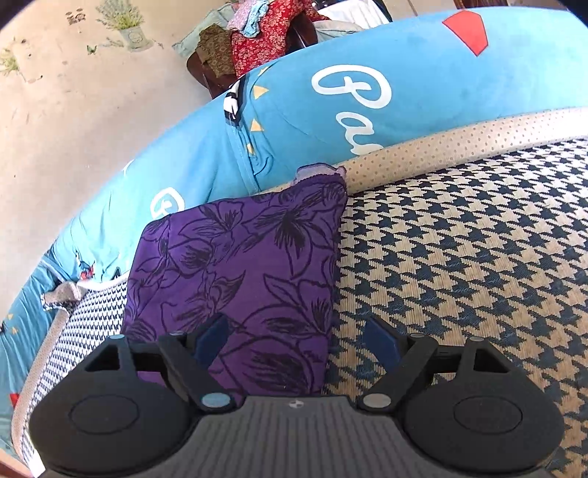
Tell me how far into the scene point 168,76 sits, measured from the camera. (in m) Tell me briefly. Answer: Approximately 1.097 m.
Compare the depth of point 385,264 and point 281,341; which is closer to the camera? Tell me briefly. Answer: That's point 281,341.
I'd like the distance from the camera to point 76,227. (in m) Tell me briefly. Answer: Its depth is about 0.510 m.
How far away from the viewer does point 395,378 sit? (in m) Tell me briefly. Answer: About 0.064 m.
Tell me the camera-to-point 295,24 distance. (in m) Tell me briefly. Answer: It's about 0.845 m away.
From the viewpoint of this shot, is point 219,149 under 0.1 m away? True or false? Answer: False.
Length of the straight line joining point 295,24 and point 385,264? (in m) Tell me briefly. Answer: The distance is about 1.169 m.
